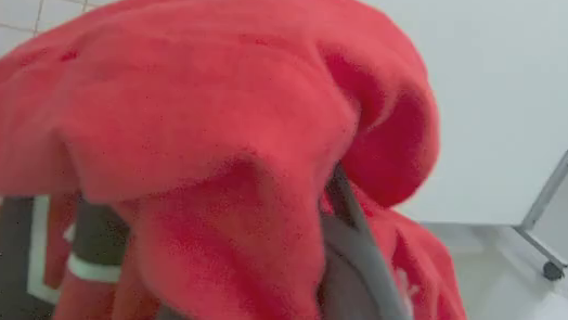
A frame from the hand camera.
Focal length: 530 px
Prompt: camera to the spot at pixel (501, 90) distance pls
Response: about 138 centimeters

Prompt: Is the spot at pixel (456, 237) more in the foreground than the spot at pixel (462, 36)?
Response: no

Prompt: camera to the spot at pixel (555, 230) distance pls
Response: about 212 centimeters

